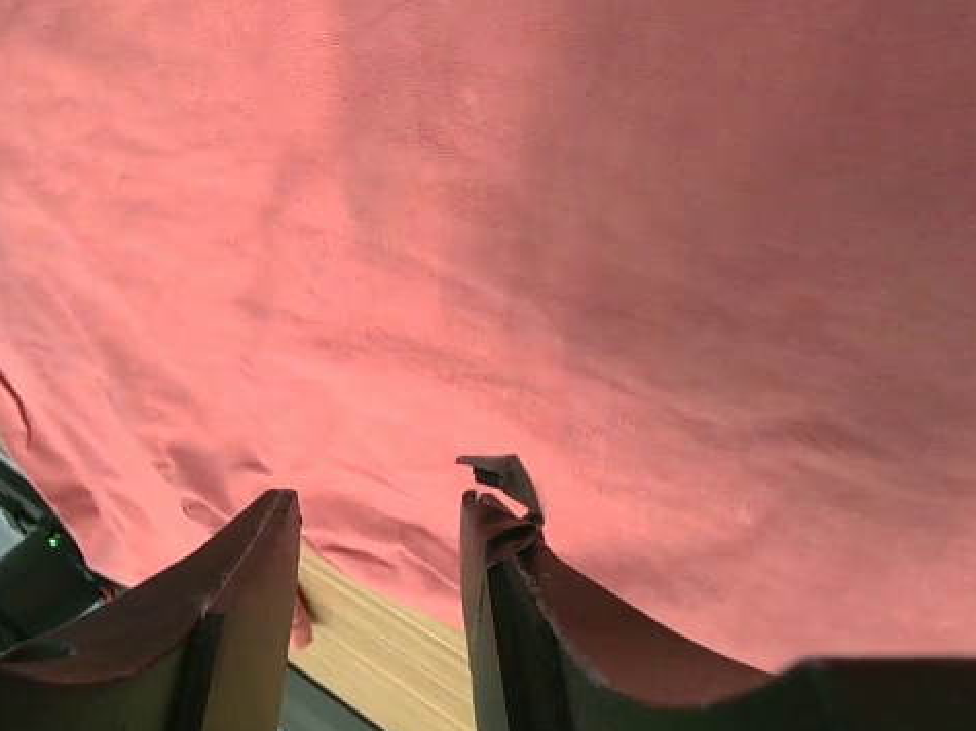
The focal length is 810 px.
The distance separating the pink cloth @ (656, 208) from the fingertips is 3 inches.
